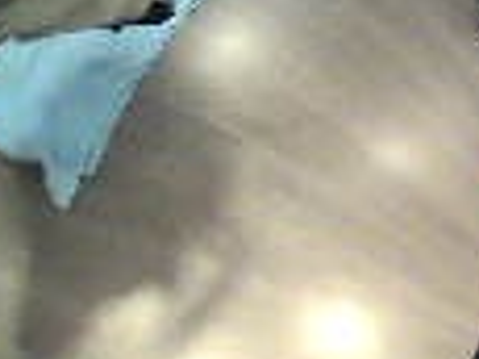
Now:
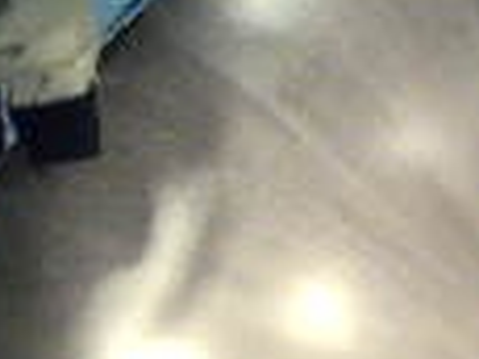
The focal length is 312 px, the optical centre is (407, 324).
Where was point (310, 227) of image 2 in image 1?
[268, 206]
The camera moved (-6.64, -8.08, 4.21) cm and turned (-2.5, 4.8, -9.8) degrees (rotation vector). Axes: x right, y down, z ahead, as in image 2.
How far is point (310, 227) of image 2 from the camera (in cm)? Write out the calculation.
Same point in image 1: (268, 206)
Lens distortion: too large to triangulate
Depth ≈ 23.1 cm
